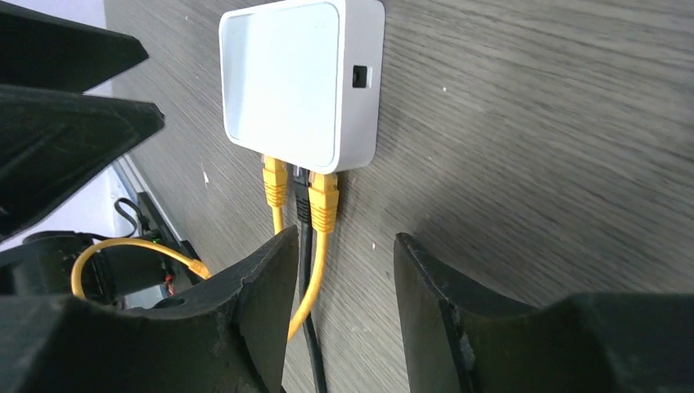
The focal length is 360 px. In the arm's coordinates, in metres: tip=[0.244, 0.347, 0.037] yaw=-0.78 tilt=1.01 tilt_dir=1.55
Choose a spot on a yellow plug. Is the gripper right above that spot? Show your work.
Yellow plug: pixel (278, 202)
Spot straight below the gripper: (379, 227)
Error right in the image: about -0.066 m
Error up in the image: about 0.002 m
Image right, in the arm's axes = (cos(yaw), sin(yaw)) = (cos(-0.78), sin(-0.78)) = (0.711, -0.703)
Image up, in the arm's axes = (-sin(yaw), cos(yaw)) = (0.703, 0.711)
Move = error right * image right + error up * image up = -0.066 * (0.711, -0.703) + 0.002 * (0.703, 0.711) = (-0.046, 0.048) m
Goal = tip + move = (0.244, 0.347) + (-0.046, 0.048) = (0.198, 0.395) m
Length of the move = sqrt((-0.046)^2 + 0.048^2) = 0.066 m
Lined up (within 0.02 m)? 0.066 >= 0.02, so no
